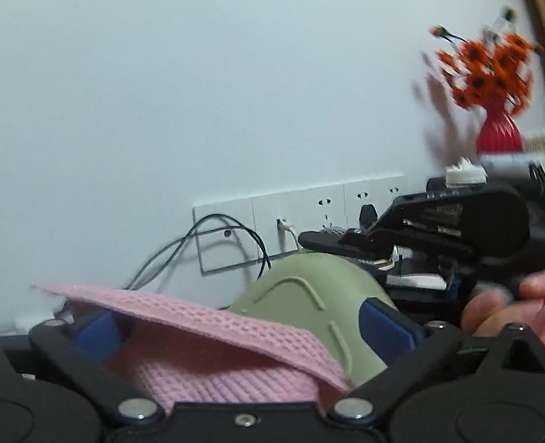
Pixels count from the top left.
The z-distance from the camera to the surface at [33, 294] is 399 mm.
The distance separating the surface at [268, 128] and the surface at [295, 61] is roughly 134 mm.
The surface at [304, 119] has a depth from the camera of 585 mm.
Depth comparison of the surface at [182, 127] and the surface at [295, 61]: the farther is the surface at [295, 61].
Taking depth into account, the surface at [182, 127] and the surface at [351, 258] are 342 mm apart.
